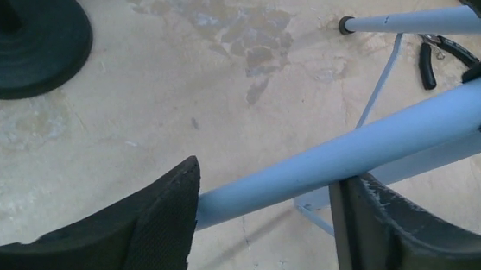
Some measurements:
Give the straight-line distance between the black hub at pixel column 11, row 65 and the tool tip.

24.8 cm

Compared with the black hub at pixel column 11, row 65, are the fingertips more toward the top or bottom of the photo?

bottom

